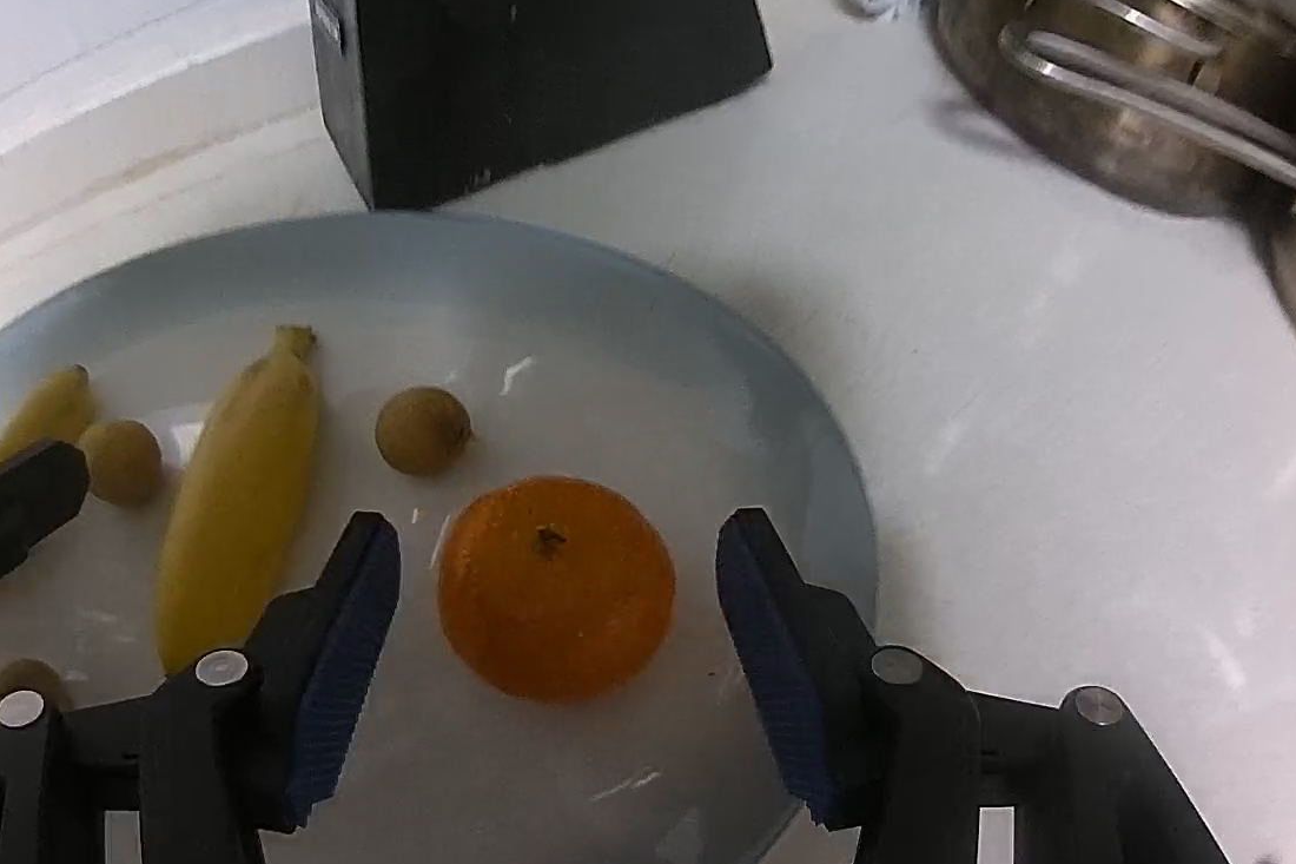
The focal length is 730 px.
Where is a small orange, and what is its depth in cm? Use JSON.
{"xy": [555, 574], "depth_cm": 12.7}
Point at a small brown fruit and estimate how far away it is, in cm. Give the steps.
Location: (424, 430)
Edge pixels: (388, 464), (455, 397)
Apparent span = √((455 - 388)² + (464 - 397)²) = 95 px
Physical span ≈ 2.4 cm
Depth = focal length × physical span / apparent span = 730 × 2.4 / 95 = 18.4 cm
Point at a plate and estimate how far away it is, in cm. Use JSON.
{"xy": [496, 851], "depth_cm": 12.4}
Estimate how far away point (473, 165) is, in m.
0.250
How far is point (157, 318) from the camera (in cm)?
21.9
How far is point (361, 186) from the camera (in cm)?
25.6
